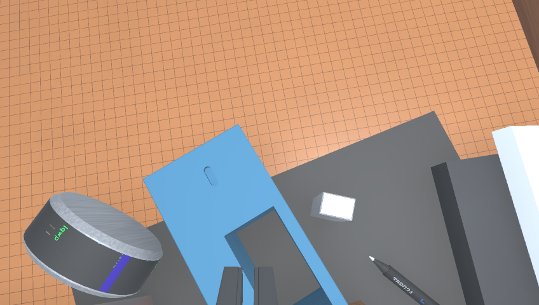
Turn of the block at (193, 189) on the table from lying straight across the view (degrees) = 59 deg
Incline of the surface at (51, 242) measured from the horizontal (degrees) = 9 deg
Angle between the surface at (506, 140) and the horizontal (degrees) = 63 deg
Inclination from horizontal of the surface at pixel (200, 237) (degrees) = 0 deg
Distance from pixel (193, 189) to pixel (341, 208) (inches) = 4 inches
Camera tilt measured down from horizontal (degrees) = 78 deg
